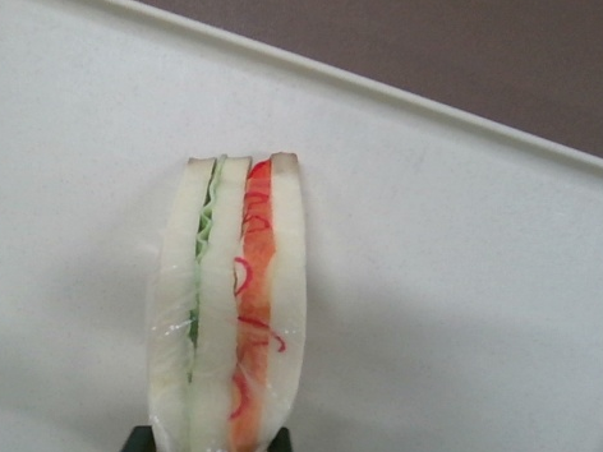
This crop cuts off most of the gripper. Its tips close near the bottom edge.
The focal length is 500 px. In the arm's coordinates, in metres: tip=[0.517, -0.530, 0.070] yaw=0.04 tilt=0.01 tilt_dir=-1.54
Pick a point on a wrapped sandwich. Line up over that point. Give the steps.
Wrapped sandwich: at (228, 388)
Spot straight below the gripper: (213, 451)
Offset right in the picture ≈ 0.006 m
Offset up in the picture ≈ 0.027 m
Picture right, in the arm's axes = (cos(yaw), sin(yaw)) = (cos(0.04), sin(0.04)) = (0.999, 0.040)
Picture up, in the arm's axes = (-sin(yaw), cos(yaw)) = (-0.040, 0.999)
Move = offset right × picture right + offset up × picture up = 0.006 × (0.999, 0.040) + 0.027 × (-0.040, 0.999) = (0.005, 0.027) m
Target = tip + move = (0.517, -0.530) + (0.005, 0.027) = (0.522, -0.503) m
Distance to move = √(0.005² + 0.027²) = 0.027 m
Lined up before moving (within 0.02 m)? 0.027 ≥ 0.02, so no
